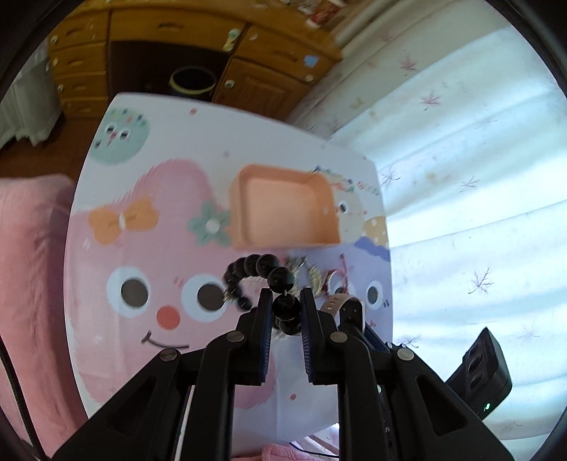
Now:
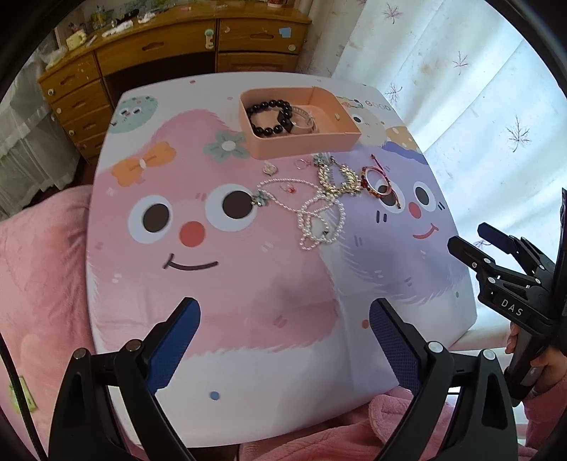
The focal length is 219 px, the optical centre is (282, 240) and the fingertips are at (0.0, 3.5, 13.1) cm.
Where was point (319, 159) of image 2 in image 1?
[293, 261]
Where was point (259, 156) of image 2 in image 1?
[239, 248]
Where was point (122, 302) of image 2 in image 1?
[104, 362]
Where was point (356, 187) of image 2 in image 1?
[317, 291]
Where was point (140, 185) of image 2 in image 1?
[118, 249]
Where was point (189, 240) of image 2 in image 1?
[165, 323]
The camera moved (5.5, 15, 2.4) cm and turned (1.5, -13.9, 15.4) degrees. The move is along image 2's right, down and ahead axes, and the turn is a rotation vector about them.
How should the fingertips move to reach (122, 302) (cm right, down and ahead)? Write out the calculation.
Match in image 1: (104, 362)
Lens distortion: too large to triangulate
Depth by eye: about 21.0 cm
Right of the camera: about -19.9 cm
Down from the camera: about 7.7 cm
From the fingertips = (right, down, depth) - fingertips = (-19.9, 7.7, 21.0) - (0.0, 3.5, 13.1) = (-19.9, 4.2, 7.9) cm
Would closing now pinch that exact spot? no
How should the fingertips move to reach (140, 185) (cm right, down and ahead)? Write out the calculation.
Match in image 1: (118, 249)
Lens distortion: too large to triangulate
Depth by eye: about 26.0 cm
Right of the camera: about -20.6 cm
Down from the camera: about -8.0 cm
From the fingertips = (right, down, depth) - fingertips = (-20.6, -8.0, 26.0) - (0.0, 3.5, 13.1) = (-20.6, -11.5, 12.9) cm
Would closing now pinch that exact spot? no
